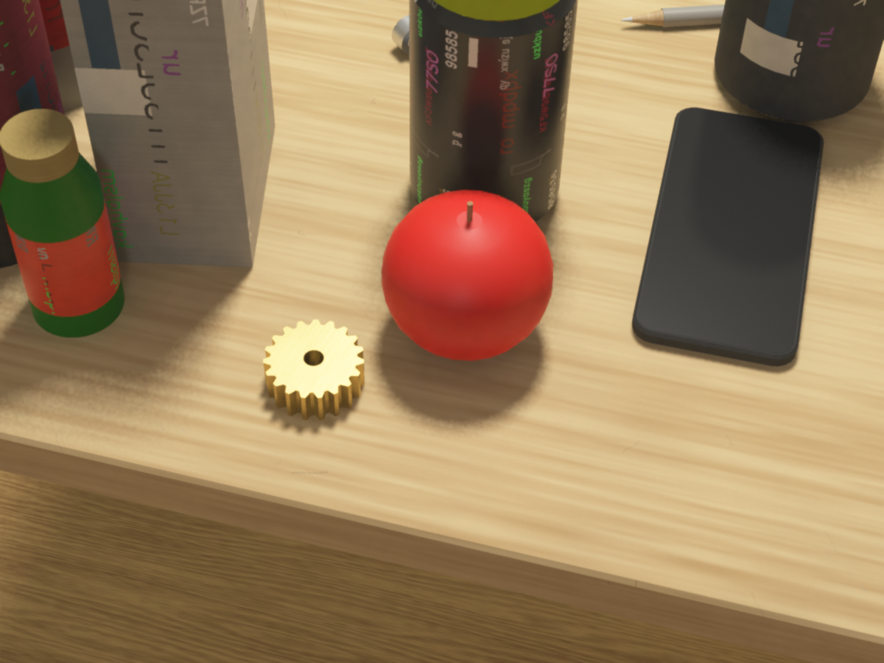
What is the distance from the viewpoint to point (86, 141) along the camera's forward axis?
2.635 feet

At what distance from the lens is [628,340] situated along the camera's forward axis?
726 mm

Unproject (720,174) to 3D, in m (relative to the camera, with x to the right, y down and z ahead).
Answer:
(0.136, -0.076, 0.783)

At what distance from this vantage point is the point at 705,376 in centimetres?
71.3

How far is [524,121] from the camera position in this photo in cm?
70.6

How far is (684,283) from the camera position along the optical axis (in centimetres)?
73.7

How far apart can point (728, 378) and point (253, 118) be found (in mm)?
244

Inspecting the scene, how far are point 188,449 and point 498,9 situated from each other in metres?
0.23

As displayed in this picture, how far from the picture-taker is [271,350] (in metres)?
0.70

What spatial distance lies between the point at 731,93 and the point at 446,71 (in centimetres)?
19.9

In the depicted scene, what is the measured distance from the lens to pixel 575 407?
2.302ft

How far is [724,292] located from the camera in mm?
734

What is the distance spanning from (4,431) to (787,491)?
0.33m

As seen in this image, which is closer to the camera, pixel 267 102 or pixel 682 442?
pixel 682 442

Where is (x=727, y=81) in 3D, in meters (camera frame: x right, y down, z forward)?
(0.146, -0.128, 0.822)

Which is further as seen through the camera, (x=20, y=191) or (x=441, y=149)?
(x=441, y=149)

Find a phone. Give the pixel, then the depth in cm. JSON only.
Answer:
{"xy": [731, 238], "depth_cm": 75.6}

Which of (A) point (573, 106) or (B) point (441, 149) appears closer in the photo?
(B) point (441, 149)
